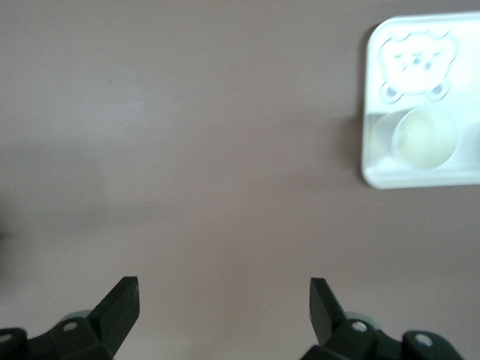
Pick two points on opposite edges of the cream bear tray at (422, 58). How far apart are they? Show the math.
Real size ~ 22.4 cm
Opposite edges: (420, 16), (420, 186)
Apparent size = 186 - 16 = 170 px
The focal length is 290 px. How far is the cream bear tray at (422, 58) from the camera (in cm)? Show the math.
Depth = focal length * real size / apparent size = 290 * 22.4 / 170 = 38.2 cm
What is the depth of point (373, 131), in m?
0.401
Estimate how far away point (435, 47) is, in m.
0.376
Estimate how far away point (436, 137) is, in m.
0.358
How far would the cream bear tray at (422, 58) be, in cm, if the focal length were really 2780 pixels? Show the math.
Depth = focal length * real size / apparent size = 2780 * 22.4 / 170 = 366.3 cm
